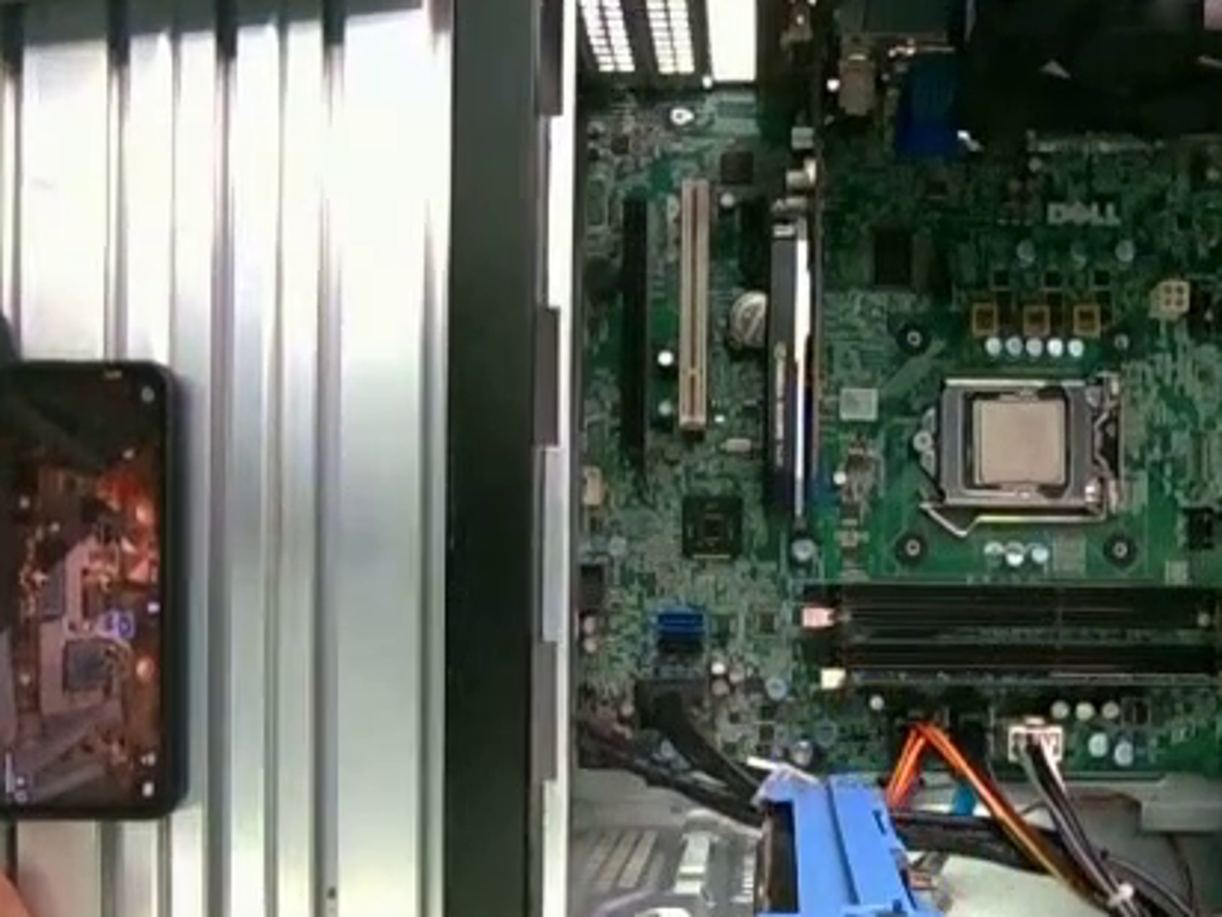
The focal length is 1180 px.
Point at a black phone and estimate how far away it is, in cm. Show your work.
Location: (69, 660)
Edge pixels: (60, 362), (72, 816)
Span in pixels = √((72 - 60)² + (816 - 362)²) = 454 px
Physical span ≈ 16.4 cm
Depth = focal length · physical span / span in pixels = 1180 · 16.4 / 454 = 42.6 cm
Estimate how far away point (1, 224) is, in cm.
43.3
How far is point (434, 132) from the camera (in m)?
0.433
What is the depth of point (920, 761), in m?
0.386
